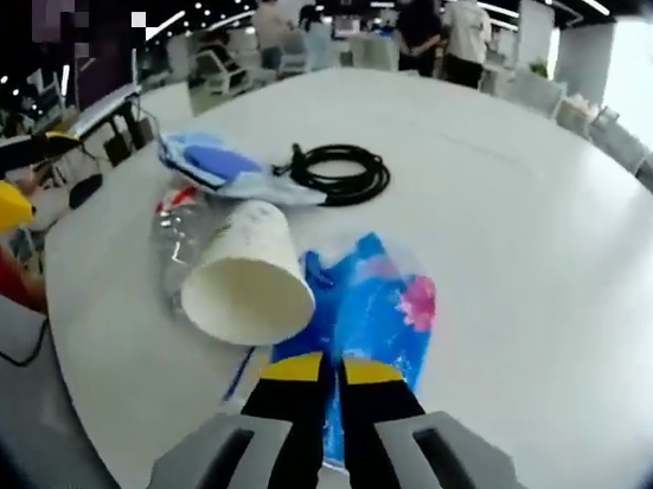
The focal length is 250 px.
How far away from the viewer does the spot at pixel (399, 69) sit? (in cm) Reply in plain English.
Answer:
The camera sees the spot at pixel (399, 69) at a depth of 186.7 cm.
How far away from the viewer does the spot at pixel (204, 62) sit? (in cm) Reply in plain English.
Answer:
The camera sees the spot at pixel (204, 62) at a depth of 180.8 cm.
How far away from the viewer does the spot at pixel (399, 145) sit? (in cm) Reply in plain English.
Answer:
The camera sees the spot at pixel (399, 145) at a depth of 33.0 cm.
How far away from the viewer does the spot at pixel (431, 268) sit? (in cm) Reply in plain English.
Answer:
The camera sees the spot at pixel (431, 268) at a depth of 18.7 cm.
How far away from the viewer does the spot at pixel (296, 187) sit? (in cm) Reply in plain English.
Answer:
The camera sees the spot at pixel (296, 187) at a depth of 20.6 cm.
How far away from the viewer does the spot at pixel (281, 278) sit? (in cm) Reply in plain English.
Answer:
The camera sees the spot at pixel (281, 278) at a depth of 11.6 cm.
